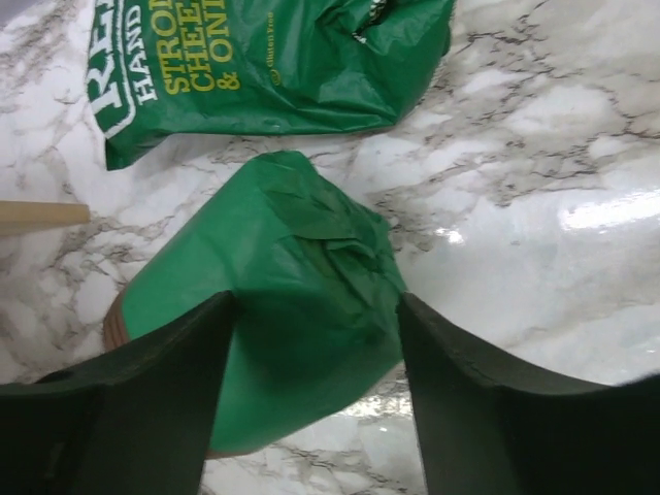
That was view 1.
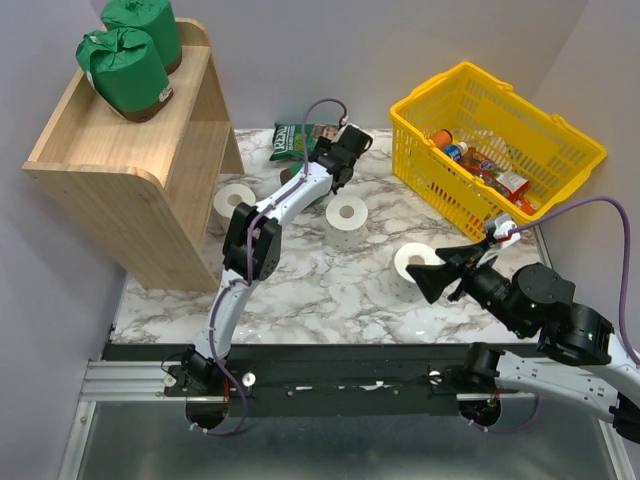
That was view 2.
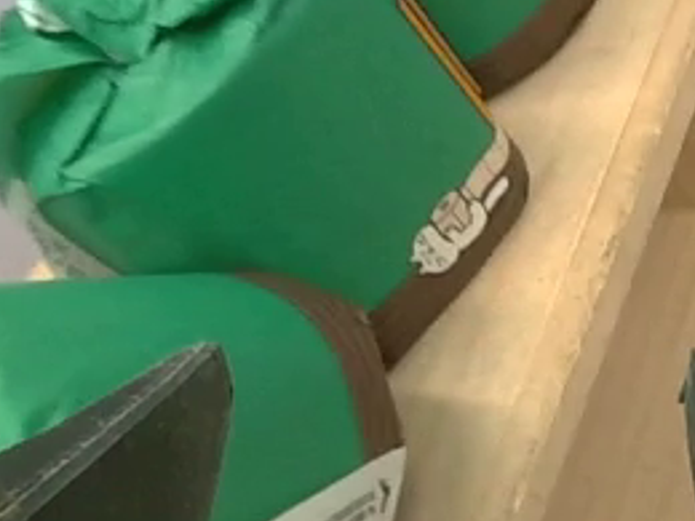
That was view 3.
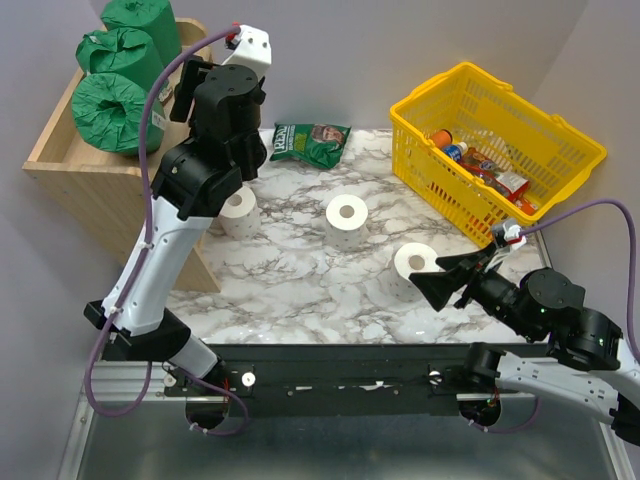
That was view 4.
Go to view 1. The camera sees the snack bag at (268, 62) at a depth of 21 centimetres.
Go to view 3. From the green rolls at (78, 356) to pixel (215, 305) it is 4 centimetres.
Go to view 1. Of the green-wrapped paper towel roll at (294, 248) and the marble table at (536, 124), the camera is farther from the marble table.
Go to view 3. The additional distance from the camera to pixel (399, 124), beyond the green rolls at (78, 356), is 9 centimetres.
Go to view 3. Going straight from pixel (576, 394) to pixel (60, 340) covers 14 centimetres.
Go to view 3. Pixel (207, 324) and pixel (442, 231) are 10 centimetres apart.
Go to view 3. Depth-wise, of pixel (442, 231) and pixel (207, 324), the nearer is pixel (207, 324).
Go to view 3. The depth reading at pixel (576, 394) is 29 centimetres.
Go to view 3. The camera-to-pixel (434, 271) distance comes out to 31 centimetres.
